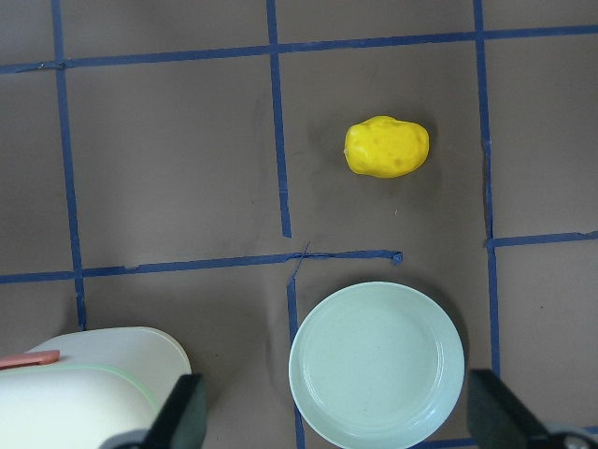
The distance from the camera to pixel (247, 61) is nineteen inches.
The camera depth at pixel (545, 148) is twenty inches.
The range from the camera to pixel (98, 25) is nineteen inches.
Pixel (384, 238) appears at a camera distance of twenty inches.
From the look of it, pixel (111, 83) is nineteen inches from the camera.
